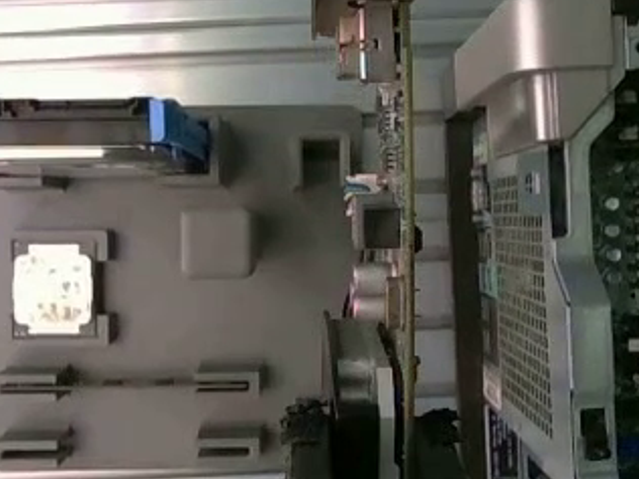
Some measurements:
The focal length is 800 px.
Q: I want to know how far the surface at (71,427) is from the camera.
A. 46.0 centimeters
B. 184.9 centimeters
C. 92.2 centimeters
D. 22.9 centimeters
A: A.
Q: So how far away from us is the surface at (227,118) in this picture?
A. 45.8 centimeters
B. 131.6 centimeters
C. 65.1 centimeters
D. 92.5 centimeters
A: A.
Q: What's the depth of the surface at (205,382) in this frame?
A. 28.3 centimeters
B. 11.9 centimeters
C. 43.6 centimeters
D. 18.4 centimeters
A: C.
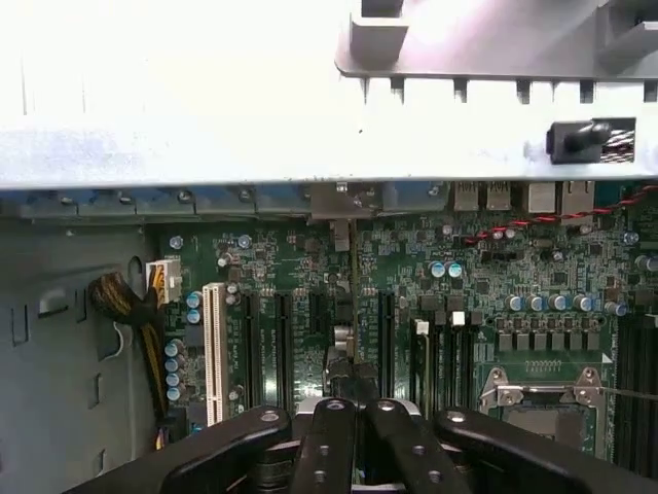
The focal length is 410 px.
Q: I want to know how far the surface at (457,268) is from the camera.
A. 10.9 centimeters
B. 23.2 centimeters
A: B.
Q: So how far away from us is the surface at (268,455) in this picture?
A. 9.5 centimeters
B. 4.4 centimeters
A: A.
Q: What's the depth of the surface at (416,42) in this frame?
A. 24.6 centimeters
B. 11.4 centimeters
A: A.
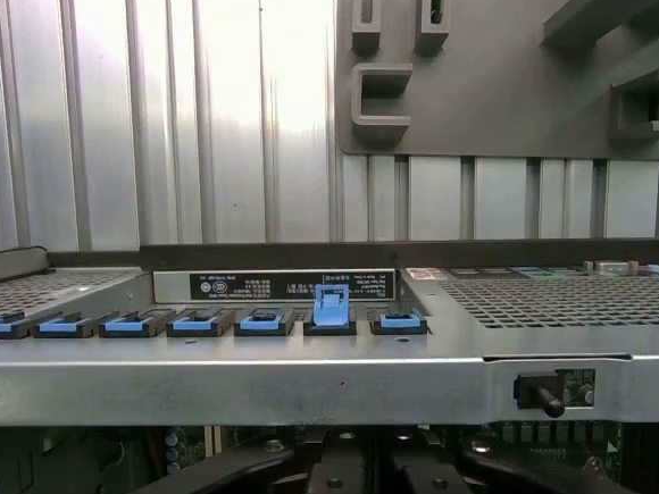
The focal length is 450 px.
Q: I want to know how far the surface at (614,31) is from the camera.
A. 25.0 centimeters
B. 16.1 centimeters
A: A.
Q: So how far away from us is the surface at (239,236) in this picture?
A. 41.8 centimeters
B. 64.0 centimeters
C. 27.3 centimeters
A: C.
Q: What's the depth of the surface at (128,108) in this frame?
A. 27.0 centimeters
B. 55.5 centimeters
C. 38.7 centimeters
D. 79.7 centimeters
A: A.
